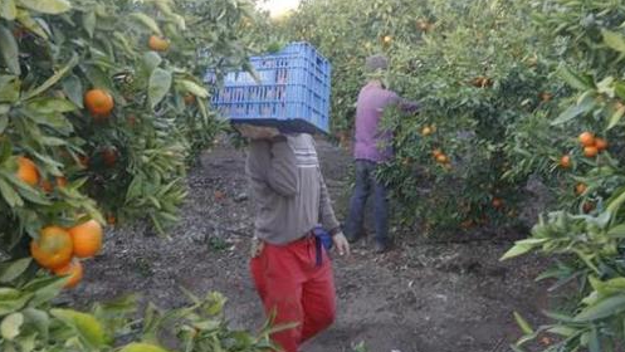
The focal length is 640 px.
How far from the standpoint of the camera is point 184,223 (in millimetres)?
6186

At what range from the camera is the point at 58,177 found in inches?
53.3

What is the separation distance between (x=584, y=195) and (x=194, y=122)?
164 centimetres

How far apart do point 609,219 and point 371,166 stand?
4282 millimetres

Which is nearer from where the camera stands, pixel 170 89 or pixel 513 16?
pixel 170 89

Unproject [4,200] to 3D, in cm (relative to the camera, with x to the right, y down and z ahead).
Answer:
(-56, 4, 115)

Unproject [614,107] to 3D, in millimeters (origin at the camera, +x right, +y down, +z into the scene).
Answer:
(721, -164, 1536)

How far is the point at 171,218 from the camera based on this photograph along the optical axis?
195 centimetres

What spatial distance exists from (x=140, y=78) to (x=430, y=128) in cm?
360

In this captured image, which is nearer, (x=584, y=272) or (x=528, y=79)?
(x=584, y=272)

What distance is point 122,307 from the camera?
139 cm

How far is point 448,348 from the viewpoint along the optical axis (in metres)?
3.81

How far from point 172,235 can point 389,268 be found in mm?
2065

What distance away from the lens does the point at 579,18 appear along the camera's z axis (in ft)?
7.44

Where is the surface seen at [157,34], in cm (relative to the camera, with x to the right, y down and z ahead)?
(-41, -38, 169)

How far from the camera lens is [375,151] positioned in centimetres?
561

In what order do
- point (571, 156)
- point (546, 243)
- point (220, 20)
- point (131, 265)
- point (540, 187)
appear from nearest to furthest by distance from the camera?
1. point (546, 243)
2. point (220, 20)
3. point (571, 156)
4. point (131, 265)
5. point (540, 187)

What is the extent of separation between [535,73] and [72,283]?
376 centimetres

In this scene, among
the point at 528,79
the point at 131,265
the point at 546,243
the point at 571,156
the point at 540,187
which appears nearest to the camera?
the point at 546,243

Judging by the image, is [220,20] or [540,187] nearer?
[220,20]

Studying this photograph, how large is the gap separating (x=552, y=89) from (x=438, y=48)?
1.19 metres

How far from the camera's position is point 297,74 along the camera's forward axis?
104 inches

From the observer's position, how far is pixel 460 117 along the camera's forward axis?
4.67 metres
